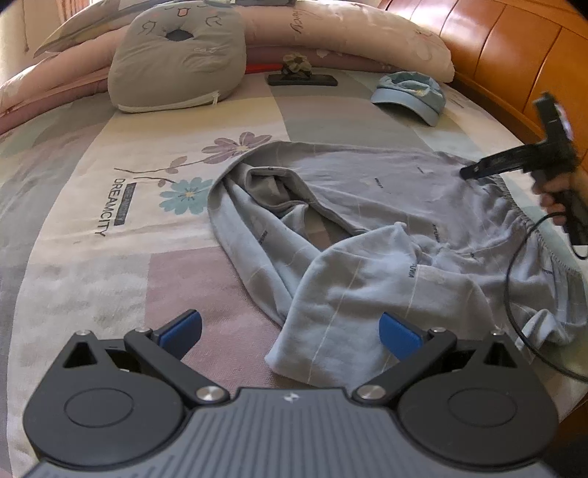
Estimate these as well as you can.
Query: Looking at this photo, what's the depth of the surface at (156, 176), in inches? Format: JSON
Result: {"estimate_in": 12.4}
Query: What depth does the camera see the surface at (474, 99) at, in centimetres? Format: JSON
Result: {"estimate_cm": 70.8}
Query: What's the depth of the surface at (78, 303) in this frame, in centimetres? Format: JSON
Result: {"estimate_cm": 19.5}
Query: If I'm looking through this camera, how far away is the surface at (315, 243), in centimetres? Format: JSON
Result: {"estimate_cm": 25.9}
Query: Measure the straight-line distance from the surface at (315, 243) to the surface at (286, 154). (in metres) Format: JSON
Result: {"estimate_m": 0.148}
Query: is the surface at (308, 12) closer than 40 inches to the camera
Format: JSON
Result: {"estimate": true}
